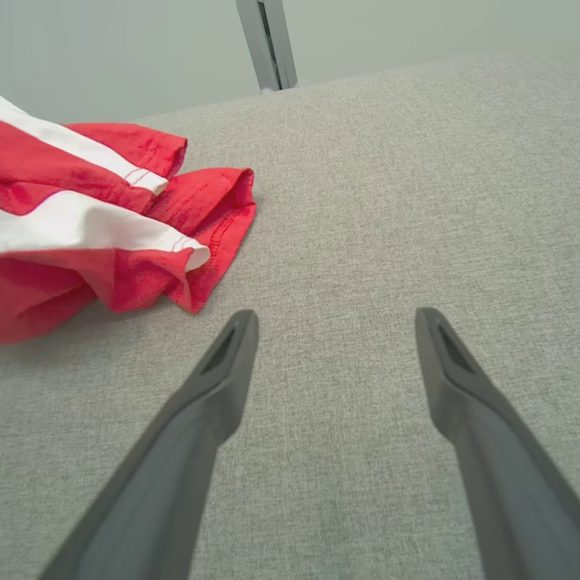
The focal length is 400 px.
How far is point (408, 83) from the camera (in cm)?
37.9
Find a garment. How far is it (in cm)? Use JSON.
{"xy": [36, 216], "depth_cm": 18.3}
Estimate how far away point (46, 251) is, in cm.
17.1
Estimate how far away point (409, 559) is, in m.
0.149
